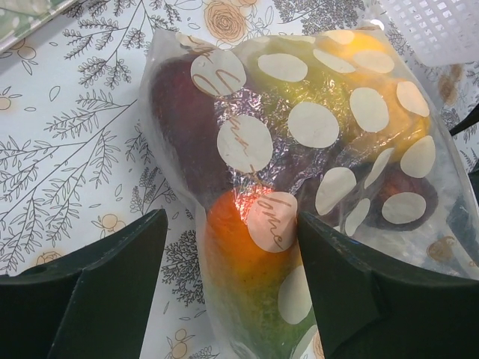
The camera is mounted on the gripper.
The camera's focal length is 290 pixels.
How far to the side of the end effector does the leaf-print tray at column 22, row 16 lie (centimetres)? left: 13.3 cm
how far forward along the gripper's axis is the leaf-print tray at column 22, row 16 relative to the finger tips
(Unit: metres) ~0.116 m
